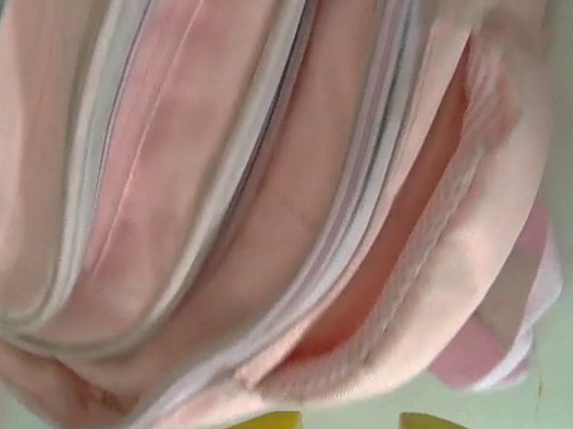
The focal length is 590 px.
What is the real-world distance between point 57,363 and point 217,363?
95 millimetres

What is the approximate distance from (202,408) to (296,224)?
76mm

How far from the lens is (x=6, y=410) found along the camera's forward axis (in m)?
0.349

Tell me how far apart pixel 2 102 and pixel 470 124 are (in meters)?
0.139

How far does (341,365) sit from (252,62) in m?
0.090

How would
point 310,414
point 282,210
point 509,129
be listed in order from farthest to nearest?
1. point 310,414
2. point 282,210
3. point 509,129

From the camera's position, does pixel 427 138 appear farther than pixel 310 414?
No

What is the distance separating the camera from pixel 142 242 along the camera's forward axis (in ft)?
0.627

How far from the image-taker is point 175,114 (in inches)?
6.98

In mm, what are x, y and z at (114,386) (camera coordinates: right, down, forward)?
(-66, 67, 232)

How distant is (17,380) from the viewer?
256 mm

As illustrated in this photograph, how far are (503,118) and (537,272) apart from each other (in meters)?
0.082

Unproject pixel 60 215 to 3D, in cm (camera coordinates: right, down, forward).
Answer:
(-6.7, 0.1, 18.3)

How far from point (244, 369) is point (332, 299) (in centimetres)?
4.1

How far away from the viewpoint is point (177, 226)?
0.185 m

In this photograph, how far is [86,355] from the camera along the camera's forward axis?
0.223m

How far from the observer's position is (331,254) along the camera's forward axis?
0.537 ft

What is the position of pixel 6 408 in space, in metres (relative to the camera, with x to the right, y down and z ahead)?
(-0.160, 0.112, 0.349)

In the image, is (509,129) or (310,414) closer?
(509,129)

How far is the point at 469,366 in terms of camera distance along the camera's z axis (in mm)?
220

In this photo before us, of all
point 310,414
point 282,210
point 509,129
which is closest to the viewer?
point 509,129

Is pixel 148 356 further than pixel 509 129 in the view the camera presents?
Yes

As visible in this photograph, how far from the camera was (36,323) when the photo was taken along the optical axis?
20.8 centimetres
